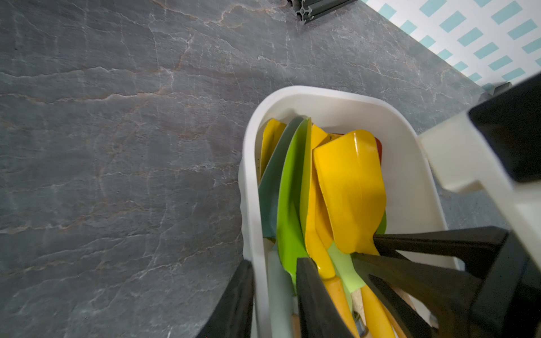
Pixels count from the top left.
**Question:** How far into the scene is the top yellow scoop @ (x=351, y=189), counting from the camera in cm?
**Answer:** 15.6

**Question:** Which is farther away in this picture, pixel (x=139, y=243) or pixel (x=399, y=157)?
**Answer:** pixel (x=399, y=157)

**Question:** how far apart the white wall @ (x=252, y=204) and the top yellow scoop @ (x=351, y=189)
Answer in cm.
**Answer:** 9.5

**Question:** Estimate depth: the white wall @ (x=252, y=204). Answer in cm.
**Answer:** 9.9

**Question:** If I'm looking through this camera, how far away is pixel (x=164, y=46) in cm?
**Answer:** 16.6

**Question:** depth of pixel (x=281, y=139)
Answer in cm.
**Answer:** 13.1

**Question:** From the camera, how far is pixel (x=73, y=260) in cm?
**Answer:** 11.3

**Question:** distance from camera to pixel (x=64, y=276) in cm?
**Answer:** 11.0

